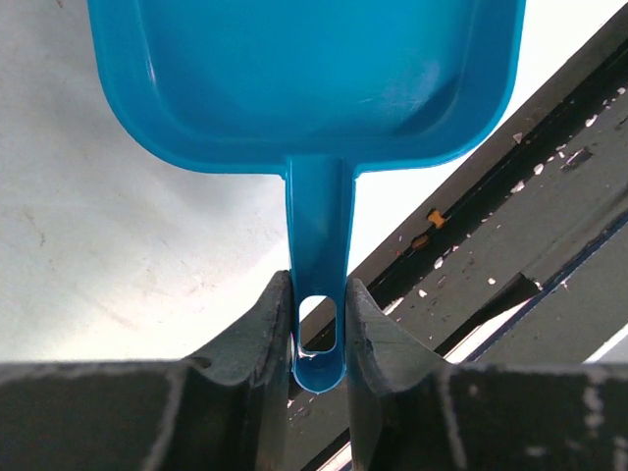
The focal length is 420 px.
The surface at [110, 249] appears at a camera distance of 185 millimeters.
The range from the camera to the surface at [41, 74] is 160 millimeters.
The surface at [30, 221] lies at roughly 176 millimeters from the camera.
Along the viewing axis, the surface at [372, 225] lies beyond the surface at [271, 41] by 71 millimeters.
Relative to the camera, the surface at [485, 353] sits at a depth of 229 millimeters.
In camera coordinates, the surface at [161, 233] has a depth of 186 millimeters.
